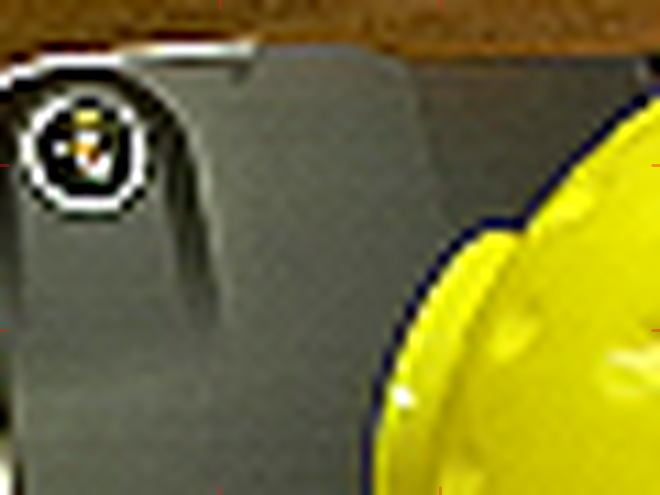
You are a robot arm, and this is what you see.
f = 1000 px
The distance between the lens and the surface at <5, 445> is forty-two centimetres.
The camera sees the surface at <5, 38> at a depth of seventy-four centimetres.
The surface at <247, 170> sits fifty centimetres from the camera.
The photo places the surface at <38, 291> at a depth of forty-five centimetres.
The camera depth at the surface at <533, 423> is twelve centimetres.
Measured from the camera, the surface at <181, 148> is forty-nine centimetres away.
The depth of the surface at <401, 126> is fifty-four centimetres.
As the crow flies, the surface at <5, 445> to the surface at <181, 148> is sixteen centimetres.
